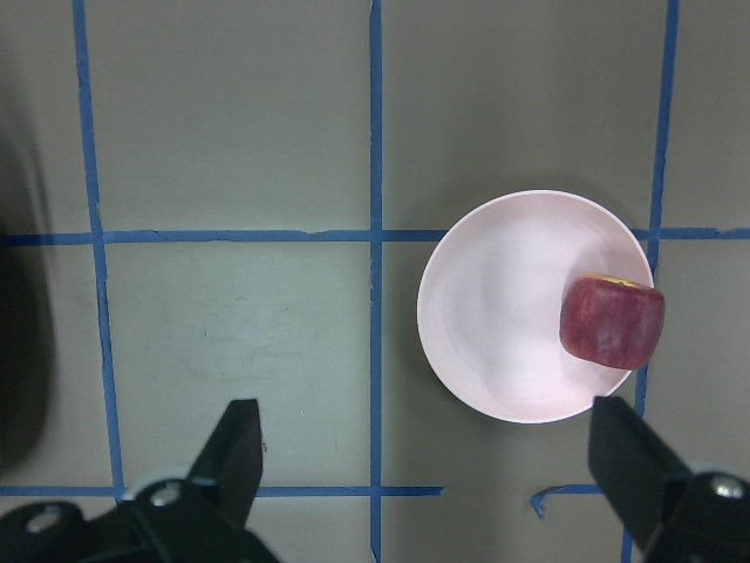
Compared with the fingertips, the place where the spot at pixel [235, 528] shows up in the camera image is lower.
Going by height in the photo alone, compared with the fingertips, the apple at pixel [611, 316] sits higher.
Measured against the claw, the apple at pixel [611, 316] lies right.
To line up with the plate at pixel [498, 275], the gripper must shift right.
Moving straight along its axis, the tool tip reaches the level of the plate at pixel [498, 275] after 12.3 in.
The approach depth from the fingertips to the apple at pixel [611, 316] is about 9.7 in.
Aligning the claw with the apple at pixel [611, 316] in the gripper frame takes 5.9 in right and 1.5 in down.
